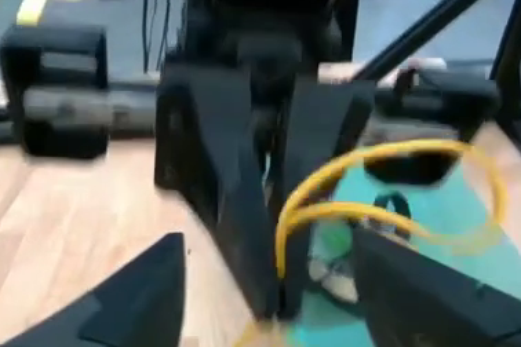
- need to line up on the mint-green bin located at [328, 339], how much each way
Reply in plain English.
- Translate 7.3 cm right and 19.6 cm down.
- What's the approach distance from the fingertips to the mint-green bin? Reply in plain English.
- 19.2 cm from the fingertips.
